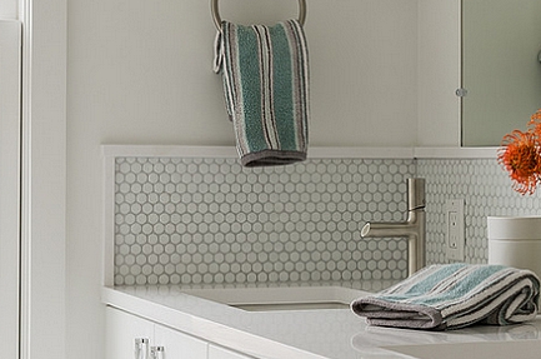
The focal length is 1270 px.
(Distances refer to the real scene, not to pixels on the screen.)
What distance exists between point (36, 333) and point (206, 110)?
565 mm

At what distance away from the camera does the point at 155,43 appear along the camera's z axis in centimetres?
260

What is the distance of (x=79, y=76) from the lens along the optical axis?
256 centimetres

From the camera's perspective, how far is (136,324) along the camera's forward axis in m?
2.35

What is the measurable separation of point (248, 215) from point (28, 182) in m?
0.45

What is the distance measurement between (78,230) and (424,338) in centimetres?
106

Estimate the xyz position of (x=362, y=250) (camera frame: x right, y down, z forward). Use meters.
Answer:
(0.20, 0.15, 2.73)

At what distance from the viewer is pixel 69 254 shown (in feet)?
8.41

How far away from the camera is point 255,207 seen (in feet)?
8.67

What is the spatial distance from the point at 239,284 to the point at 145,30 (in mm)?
556

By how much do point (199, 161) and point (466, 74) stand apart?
571 mm

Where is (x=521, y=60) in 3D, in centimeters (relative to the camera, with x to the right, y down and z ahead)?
(46, -22, 230)

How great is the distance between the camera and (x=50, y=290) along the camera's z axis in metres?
2.54

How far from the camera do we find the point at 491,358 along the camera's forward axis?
5.43ft

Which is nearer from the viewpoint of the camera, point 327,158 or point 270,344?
point 270,344

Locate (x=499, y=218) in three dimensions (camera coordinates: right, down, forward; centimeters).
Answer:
(38, 6, 211)

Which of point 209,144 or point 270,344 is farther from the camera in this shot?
point 209,144

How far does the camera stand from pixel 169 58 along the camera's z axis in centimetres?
261

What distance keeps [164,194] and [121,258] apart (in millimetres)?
154

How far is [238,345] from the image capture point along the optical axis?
1820mm
